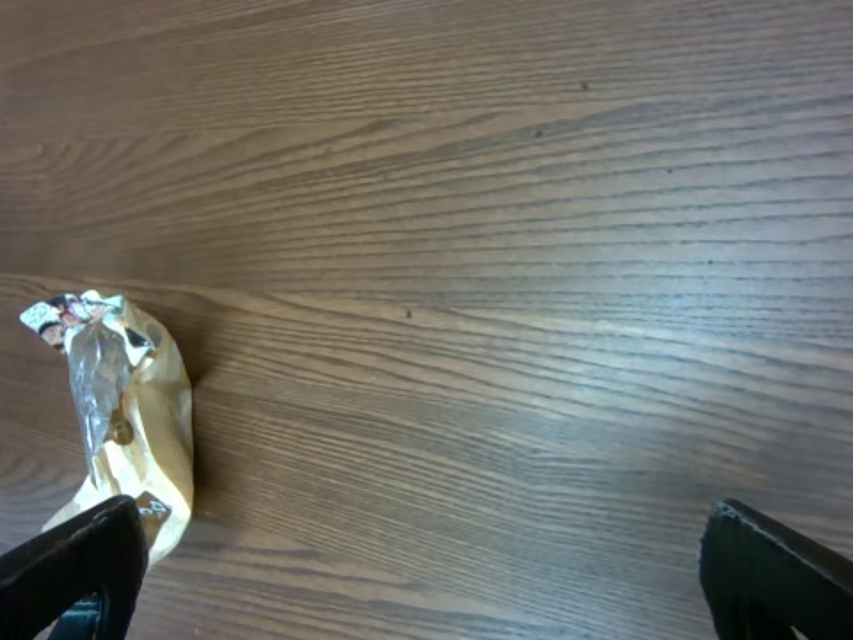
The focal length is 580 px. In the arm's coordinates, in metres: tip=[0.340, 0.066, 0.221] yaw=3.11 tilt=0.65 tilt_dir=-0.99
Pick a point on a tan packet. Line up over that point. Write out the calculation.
Tan packet: pixel (130, 384)
Where the gripper would land: (596, 419)
Error right in the image ≈ -0.285 m
Error up in the image ≈ 0.016 m
Image right, in the arm's axes = (cos(yaw), sin(yaw)) = (cos(3.11), sin(3.11)) = (-1.000, 0.032)
Image up, in the arm's axes = (-sin(yaw), cos(yaw)) = (-0.032, -1.000)
Move = error right * image right + error up * image up = -0.285 * (-1.000, 0.032) + 0.016 * (-0.032, -1.000) = (0.284, -0.025) m
Target = tip + move = (0.340, 0.066) + (0.284, -0.025) = (0.624, 0.041) m
Distance to move = sqrt(0.284^2 + (-0.025)^2) = 0.285 m
Lined up already (within 0.02 m)? 0.285 >= 0.02, so no
